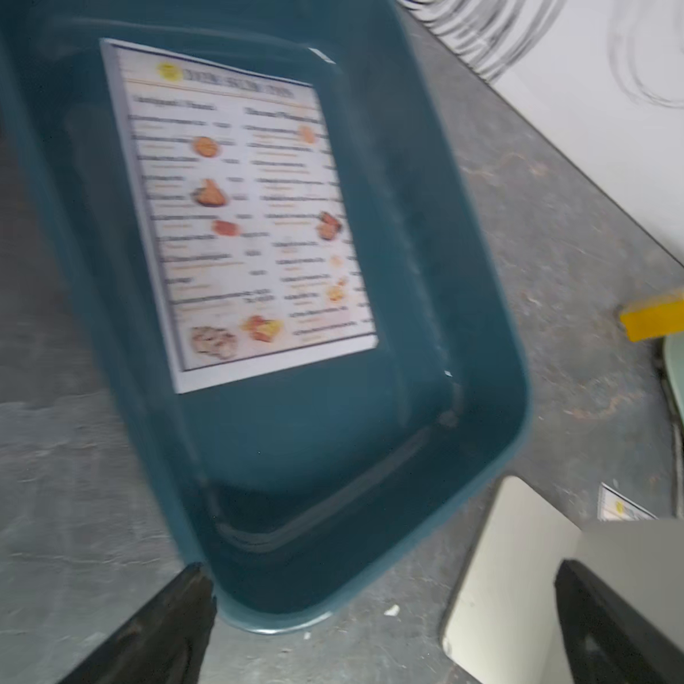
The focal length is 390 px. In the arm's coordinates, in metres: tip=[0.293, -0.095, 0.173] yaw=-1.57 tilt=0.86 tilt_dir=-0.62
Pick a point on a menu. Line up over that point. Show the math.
Menu: pixel (241, 214)
Going straight down, the gripper lands at: (228, 488)
Gap right in the picture ~ -0.003 m
Gap up in the picture ~ 0.165 m
Picture right, in the arm's axes = (cos(yaw), sin(yaw)) = (cos(-1.57), sin(-1.57)) = (0.001, -1.000)
Picture up, in the arm's axes = (-sin(yaw), cos(yaw)) = (1.000, 0.001)
Move = gap right * picture right + gap up * picture up = -0.003 * (0.001, -1.000) + 0.165 * (1.000, 0.001) = (0.165, 0.003) m
Target = tip + move = (0.293, -0.095) + (0.165, 0.003) = (0.458, -0.092) m
Length of the move = sqrt(0.165**2 + 0.003**2) = 0.165 m
Lined up before moving (within 0.02 m)? 0.165 >= 0.02, so no
